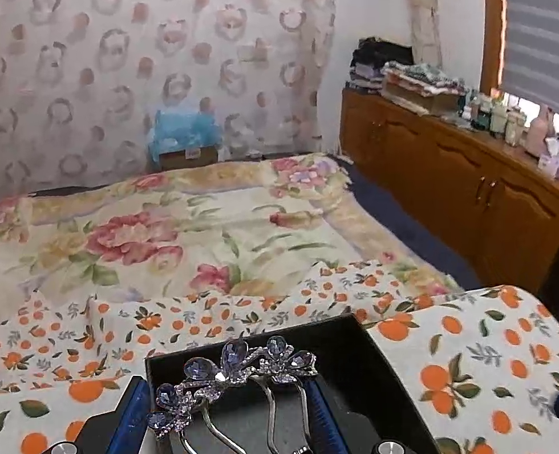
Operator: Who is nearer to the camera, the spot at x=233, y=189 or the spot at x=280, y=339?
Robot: It's the spot at x=280, y=339.
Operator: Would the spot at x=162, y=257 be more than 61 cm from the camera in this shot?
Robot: Yep
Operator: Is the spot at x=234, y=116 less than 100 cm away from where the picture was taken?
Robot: Nope
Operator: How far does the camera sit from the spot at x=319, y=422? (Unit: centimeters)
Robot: Around 8.9 cm.
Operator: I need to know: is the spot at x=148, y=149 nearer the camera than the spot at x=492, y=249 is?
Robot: Nope
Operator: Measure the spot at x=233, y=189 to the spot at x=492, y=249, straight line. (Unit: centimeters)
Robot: It's about 106.3 cm.
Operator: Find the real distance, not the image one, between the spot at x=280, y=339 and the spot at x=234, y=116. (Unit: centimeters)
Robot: That's roughly 193.5 cm.
